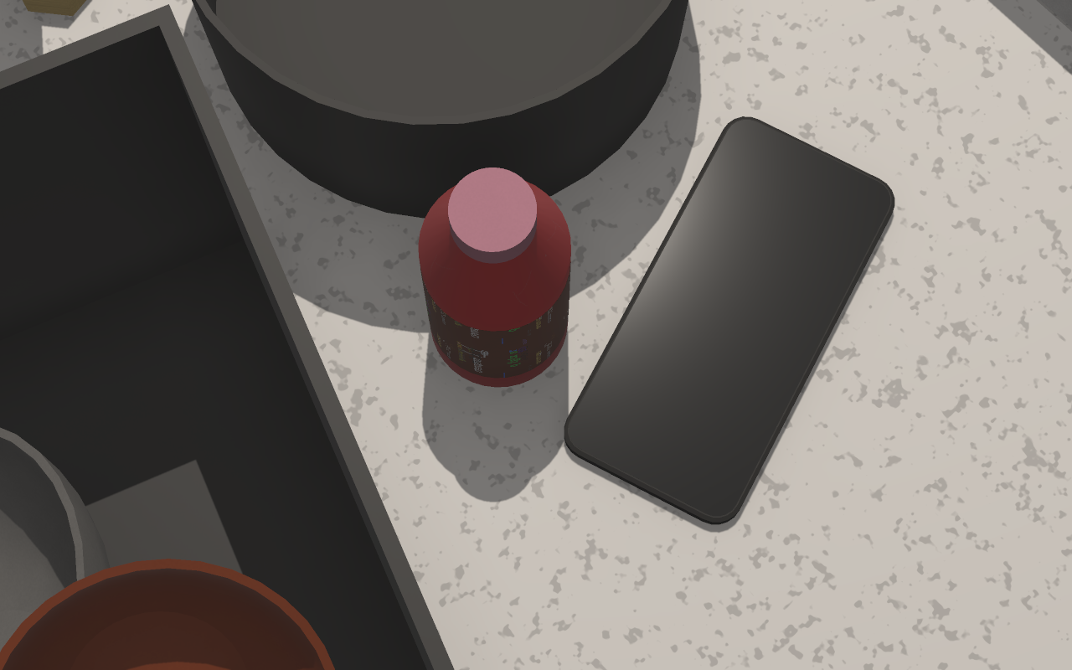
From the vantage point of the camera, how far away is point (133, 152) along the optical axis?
2.650 ft

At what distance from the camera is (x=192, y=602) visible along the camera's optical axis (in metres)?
0.74

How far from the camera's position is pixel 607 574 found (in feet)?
2.96

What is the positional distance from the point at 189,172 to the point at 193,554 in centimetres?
15.3

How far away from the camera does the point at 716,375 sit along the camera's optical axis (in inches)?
36.01

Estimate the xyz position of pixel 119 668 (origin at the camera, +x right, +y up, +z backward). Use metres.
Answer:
(-0.132, -0.105, -0.747)

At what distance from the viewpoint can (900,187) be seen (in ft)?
3.10

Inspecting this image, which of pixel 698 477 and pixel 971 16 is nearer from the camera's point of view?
pixel 698 477

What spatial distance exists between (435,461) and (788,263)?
15.8 cm

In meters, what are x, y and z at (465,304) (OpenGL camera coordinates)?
(-0.025, 0.011, -0.826)

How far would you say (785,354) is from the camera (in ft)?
3.01

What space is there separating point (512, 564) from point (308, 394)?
10.3 cm

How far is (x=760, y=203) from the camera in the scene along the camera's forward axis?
0.93 metres

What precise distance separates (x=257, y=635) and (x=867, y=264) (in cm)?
31.4

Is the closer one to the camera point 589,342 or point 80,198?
point 80,198

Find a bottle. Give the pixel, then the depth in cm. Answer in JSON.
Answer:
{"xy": [496, 277], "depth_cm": 81.4}

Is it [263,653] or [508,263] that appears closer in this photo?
[263,653]

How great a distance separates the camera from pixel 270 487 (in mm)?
909
